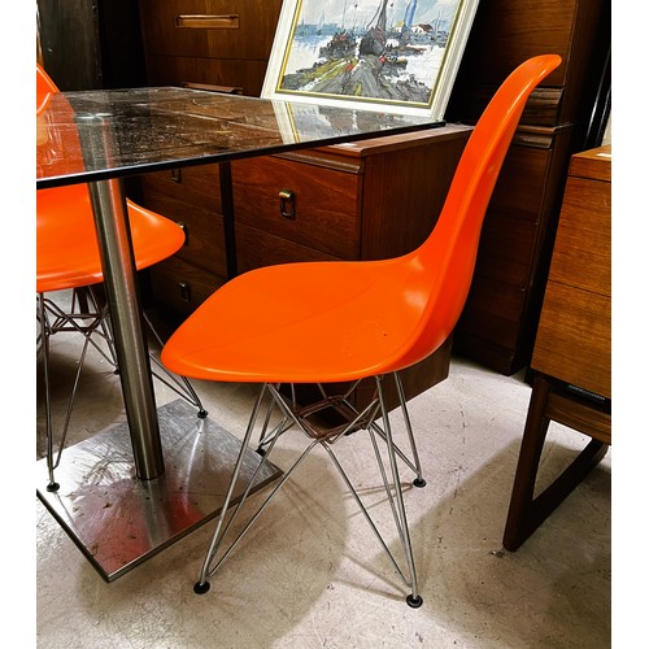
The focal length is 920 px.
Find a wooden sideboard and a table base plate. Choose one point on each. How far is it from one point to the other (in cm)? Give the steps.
Wooden sideboard: at (570, 344), depth ≈ 144.9 cm
Table base plate: at (146, 504), depth ≈ 174.1 cm
Offset in the image plane ≈ 78.4 cm
Depth offset = 174.1 - 144.9 = 29.2 cm
Straight-line distance = sqrt(offset in the image plane^2 + depth offset^2) = sqrt(78.4^2 + 29.2^2) = 83.7 cm
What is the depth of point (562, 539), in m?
1.69
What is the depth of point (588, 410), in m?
1.48
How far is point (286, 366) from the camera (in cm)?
137.5
